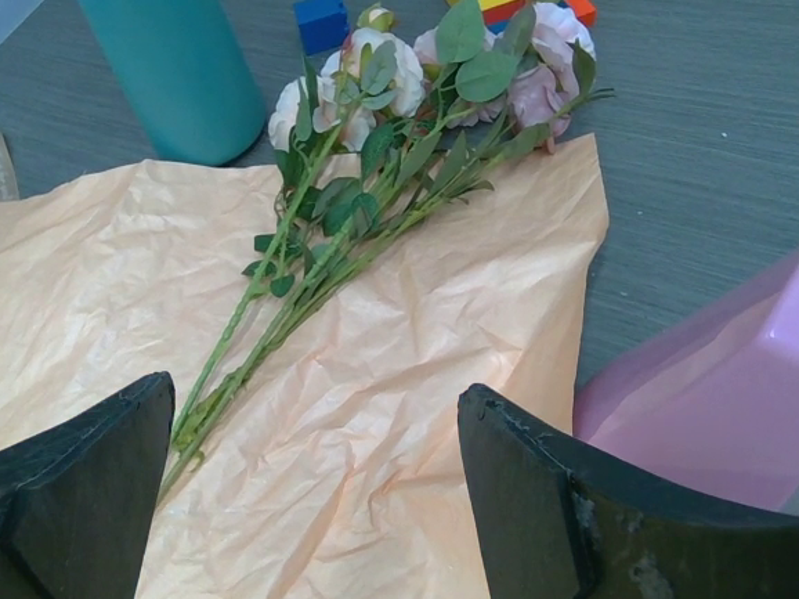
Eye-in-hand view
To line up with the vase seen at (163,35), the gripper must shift left.
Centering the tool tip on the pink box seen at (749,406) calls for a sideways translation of four inches right.
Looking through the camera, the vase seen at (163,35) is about fifteen inches away.
